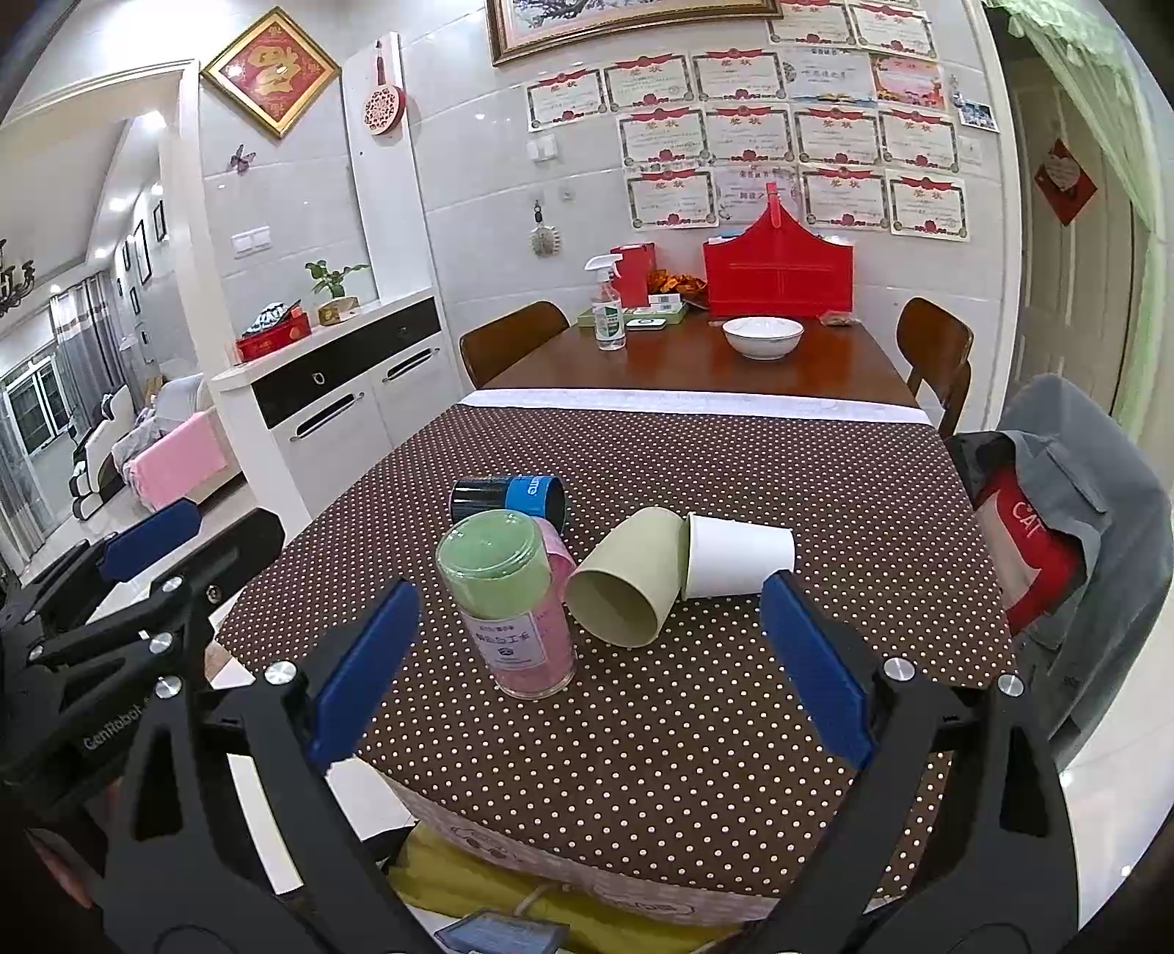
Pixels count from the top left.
Vertical direction in the photo, the pale green cup at (625, 610) to the spray bottle: up.
Pushing the white cup at (735, 558) to the spray bottle moves it, in depth from the camera, farther
Toward the white bowl at (764, 339), the pale green cup at (625, 610) must move in the image in this vertical direction: up.
To reach the horizontal middle of the picture, the white bowl at (764, 339) must slide left.
Sliding the white bowl at (764, 339) over to the white cup at (735, 558) would move it in the image in this vertical direction: down.
Relative to the pale green cup at (625, 610), the spray bottle in camera depth is farther.
toward the pale green cup at (625, 610), the camera-relative depth direction for the white bowl at (764, 339): closer
